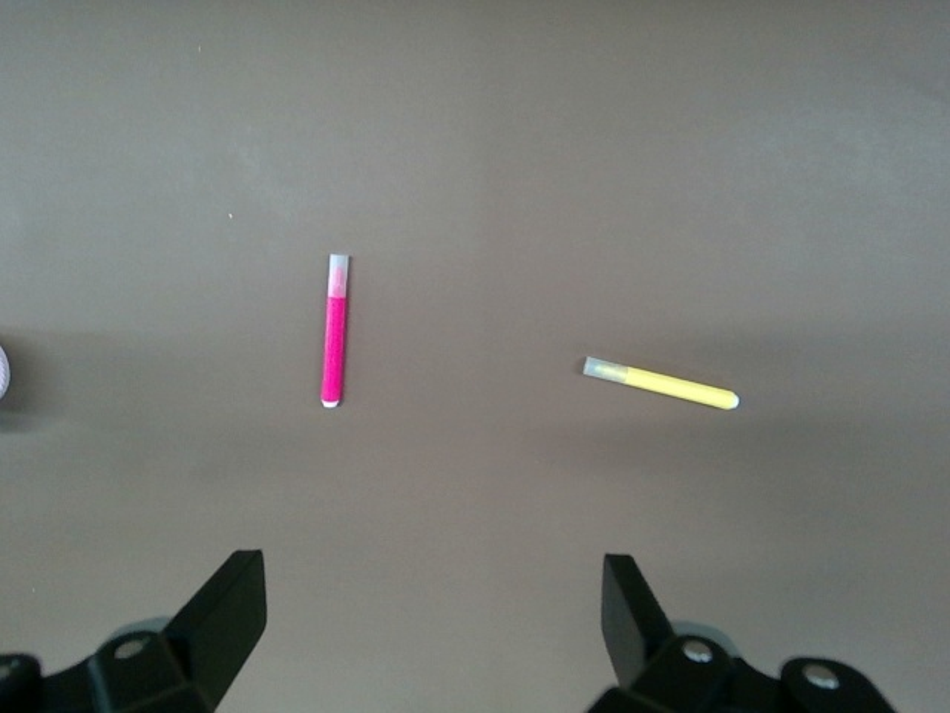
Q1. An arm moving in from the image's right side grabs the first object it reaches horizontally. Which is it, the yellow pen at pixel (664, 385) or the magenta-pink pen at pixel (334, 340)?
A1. The yellow pen.

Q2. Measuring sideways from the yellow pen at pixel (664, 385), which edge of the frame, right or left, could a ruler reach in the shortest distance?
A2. Right.

